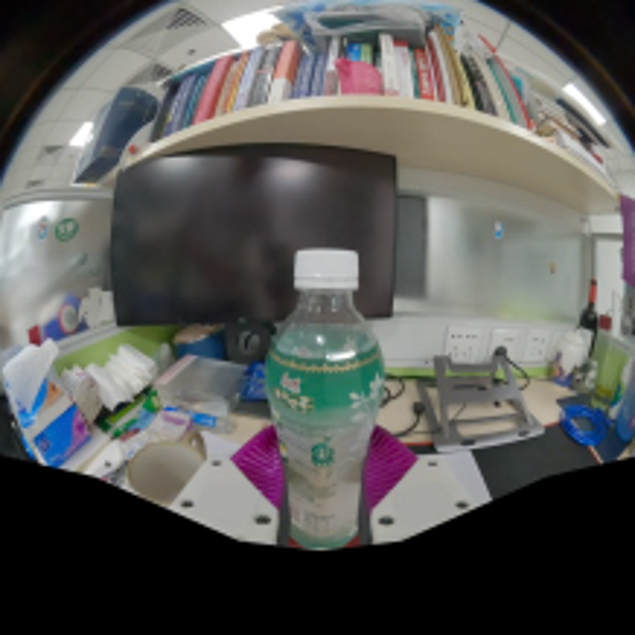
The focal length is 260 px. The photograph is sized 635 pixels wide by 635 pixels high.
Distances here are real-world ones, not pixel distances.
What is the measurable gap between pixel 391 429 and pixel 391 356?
0.638ft

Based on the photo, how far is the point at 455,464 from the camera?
0.270 metres

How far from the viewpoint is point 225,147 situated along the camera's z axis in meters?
0.353

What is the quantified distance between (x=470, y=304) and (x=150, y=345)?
2.456ft

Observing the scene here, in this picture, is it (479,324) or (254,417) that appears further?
(479,324)

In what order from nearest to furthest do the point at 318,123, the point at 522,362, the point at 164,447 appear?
the point at 164,447 → the point at 318,123 → the point at 522,362

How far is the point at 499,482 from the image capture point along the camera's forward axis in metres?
0.214

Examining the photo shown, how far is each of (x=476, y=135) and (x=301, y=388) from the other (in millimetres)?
415

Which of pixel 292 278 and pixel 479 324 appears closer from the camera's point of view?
pixel 292 278

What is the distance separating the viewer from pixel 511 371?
40.9 centimetres

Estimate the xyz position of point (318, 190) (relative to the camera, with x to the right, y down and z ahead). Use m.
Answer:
(0.002, -0.219, 0.403)

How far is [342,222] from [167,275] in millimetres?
327

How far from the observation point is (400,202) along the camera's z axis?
0.501 m

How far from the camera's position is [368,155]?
0.396m

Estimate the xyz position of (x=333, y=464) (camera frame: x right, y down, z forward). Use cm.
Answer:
(0.7, 6.8, 10.4)

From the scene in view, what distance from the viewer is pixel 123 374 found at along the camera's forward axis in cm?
34.5

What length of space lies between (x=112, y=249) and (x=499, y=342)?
856 millimetres

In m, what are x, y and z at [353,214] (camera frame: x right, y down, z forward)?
(0.064, -0.182, 0.421)

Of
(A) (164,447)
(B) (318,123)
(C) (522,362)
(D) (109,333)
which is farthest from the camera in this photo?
(C) (522,362)

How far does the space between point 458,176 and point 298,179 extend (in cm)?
35.9

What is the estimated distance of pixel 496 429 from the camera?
1.077ft

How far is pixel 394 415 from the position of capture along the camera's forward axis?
42.0cm

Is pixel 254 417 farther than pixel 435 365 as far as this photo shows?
No
